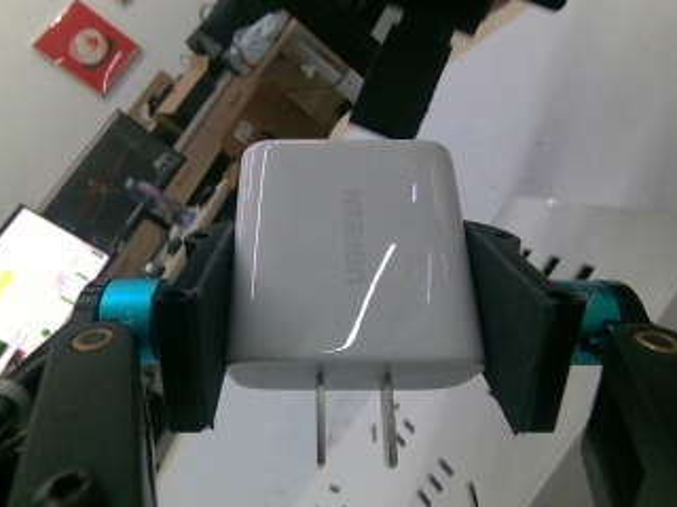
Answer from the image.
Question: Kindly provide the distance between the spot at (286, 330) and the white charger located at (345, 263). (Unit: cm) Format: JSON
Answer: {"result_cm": 1.6}

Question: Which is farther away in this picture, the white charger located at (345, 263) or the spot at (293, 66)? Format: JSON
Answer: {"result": "spot at (293, 66)"}

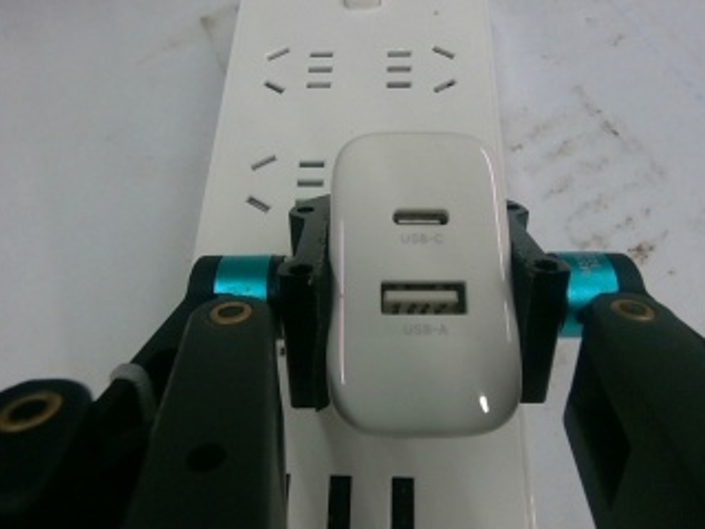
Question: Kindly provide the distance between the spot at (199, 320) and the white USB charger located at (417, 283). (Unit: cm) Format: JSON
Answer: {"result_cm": 3.8}

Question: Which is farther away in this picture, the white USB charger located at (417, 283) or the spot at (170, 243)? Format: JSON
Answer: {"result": "spot at (170, 243)"}

